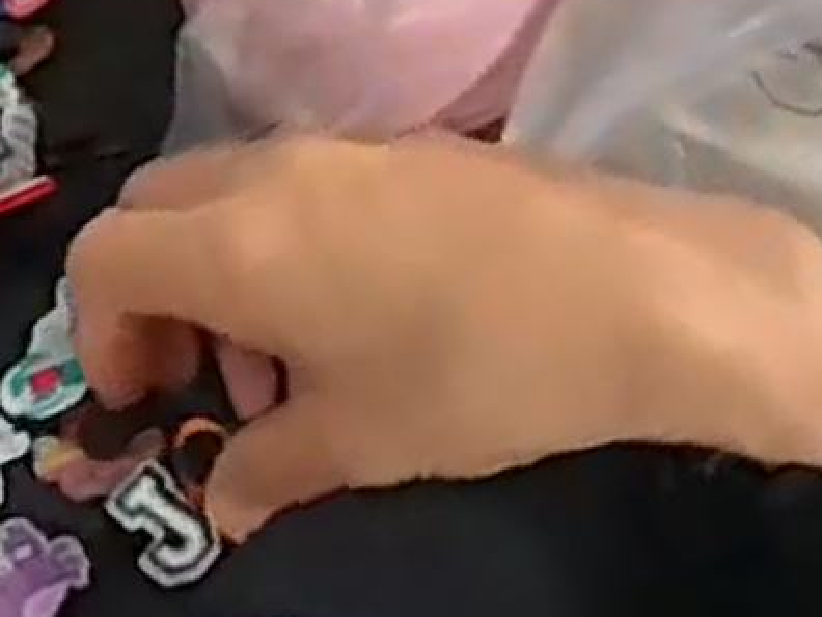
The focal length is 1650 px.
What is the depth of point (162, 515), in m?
0.35
